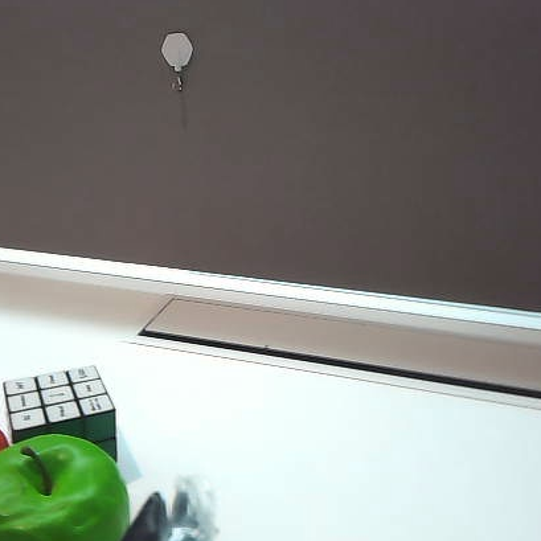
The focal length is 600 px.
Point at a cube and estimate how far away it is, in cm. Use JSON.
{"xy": [64, 402], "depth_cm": 35.2}
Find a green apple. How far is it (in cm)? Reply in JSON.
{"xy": [42, 521], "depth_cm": 25.4}
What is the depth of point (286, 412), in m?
0.449
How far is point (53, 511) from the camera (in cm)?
25.8
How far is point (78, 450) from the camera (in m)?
0.294
